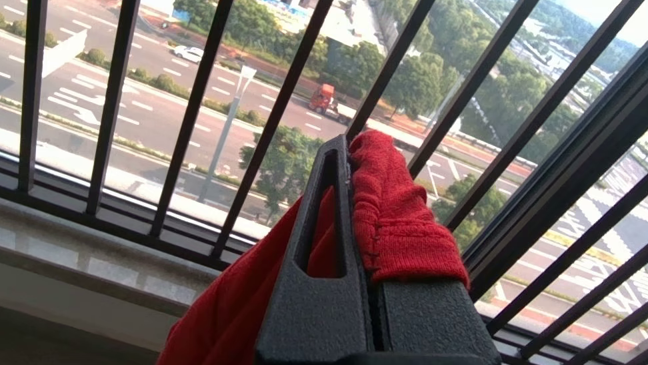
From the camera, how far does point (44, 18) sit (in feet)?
2.08

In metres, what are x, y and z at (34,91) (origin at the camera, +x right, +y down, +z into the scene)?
(-0.482, -0.152, 0.702)

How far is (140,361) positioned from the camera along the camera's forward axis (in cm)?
91.4

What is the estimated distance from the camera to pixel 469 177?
759 mm

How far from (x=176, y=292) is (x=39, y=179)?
0.34 metres

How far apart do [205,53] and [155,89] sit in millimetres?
120

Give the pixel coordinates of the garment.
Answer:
(401, 223)

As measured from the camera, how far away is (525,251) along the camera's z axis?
0.83 metres

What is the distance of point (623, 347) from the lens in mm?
1083

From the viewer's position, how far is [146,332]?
0.84 metres

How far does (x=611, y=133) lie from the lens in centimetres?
70.0

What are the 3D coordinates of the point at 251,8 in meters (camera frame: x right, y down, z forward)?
(-0.101, -0.242, 0.592)

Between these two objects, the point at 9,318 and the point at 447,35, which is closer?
the point at 447,35

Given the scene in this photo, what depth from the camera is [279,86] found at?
0.66m

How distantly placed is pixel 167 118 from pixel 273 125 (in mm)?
187

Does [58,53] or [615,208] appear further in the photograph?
[615,208]

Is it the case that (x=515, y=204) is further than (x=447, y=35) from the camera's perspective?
Yes

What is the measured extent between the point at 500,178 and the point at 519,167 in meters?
0.04
